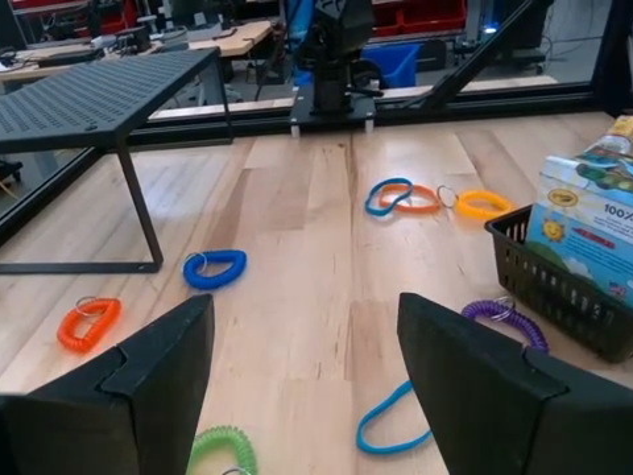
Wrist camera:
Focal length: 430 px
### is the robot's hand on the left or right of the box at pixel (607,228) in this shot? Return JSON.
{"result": "left"}

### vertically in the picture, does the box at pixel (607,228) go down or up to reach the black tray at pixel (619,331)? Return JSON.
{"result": "down"}

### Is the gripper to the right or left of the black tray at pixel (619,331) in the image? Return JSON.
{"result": "left"}

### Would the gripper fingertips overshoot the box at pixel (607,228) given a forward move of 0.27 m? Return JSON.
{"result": true}

